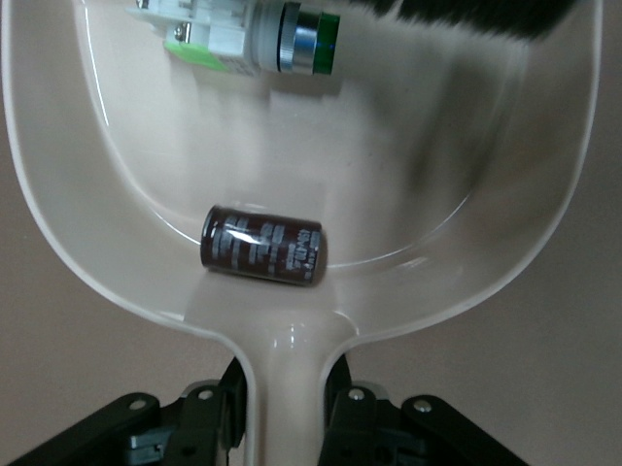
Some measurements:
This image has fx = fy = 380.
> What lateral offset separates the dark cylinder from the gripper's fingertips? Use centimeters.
1.3 cm left.
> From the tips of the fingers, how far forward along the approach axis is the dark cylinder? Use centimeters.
1.5 cm.
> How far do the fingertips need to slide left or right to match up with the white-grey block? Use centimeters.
2.1 cm left.
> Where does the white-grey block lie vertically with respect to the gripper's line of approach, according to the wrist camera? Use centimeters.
14.6 cm up.
